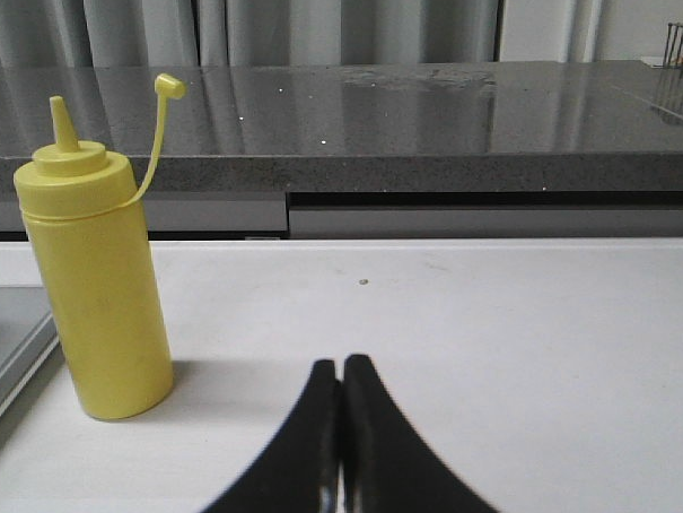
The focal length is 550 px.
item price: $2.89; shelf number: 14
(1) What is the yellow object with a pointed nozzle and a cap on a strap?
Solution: A squeeze bottle
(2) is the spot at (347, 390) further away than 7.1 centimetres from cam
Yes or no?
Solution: Yes
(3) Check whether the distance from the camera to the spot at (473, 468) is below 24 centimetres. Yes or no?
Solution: No
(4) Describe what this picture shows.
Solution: A yellow squeeze bottle stands on a white surface, with a dark glossy countertop behind it and a black gripper at the bottom edge.
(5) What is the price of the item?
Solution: The item's price is $2.89.
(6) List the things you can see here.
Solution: There is a yellow squeeze bottle, a white surface, a grey tray-like object at the left edge, a dark glossy countertop and a black gripper.
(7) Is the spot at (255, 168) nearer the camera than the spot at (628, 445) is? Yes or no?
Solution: No
